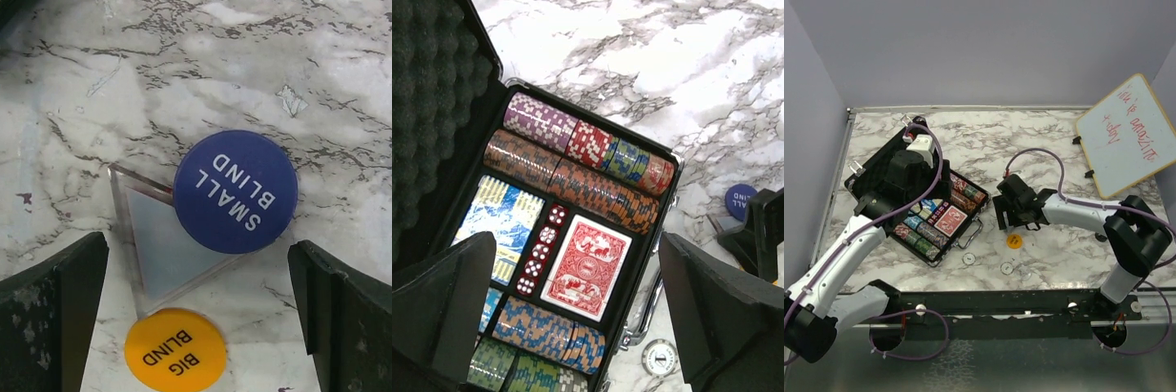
What's the front-to-back distance from the blue SMALL BLIND button at <234, 190> to the yellow BIG BLIND button at <174, 352>, relative to the camera (meters)? -> 0.035
What's the front-to-back distance from the spot at pixel <42, 43> to the spot at pixel <144, 300>, relative to the camera (meters)? -> 0.027
Can you tell if the spot at pixel <302, 0> is more than 0.3 metres away from the camera? Answer yes or no. -> no
Find the distance between the blue SMALL BLIND button at <234, 190> and the yellow BIG BLIND button at <174, 352>. Give it in meters. -> 0.087
Using depth, how far is the spot at pixel <94, 188> from the spot at pixel <302, 0> (meters)? -> 0.105
Would you say the spot at pixel <94, 188> is behind the spot at pixel <200, 29>, depth-wise, from the camera's view? Answer yes or no. -> yes
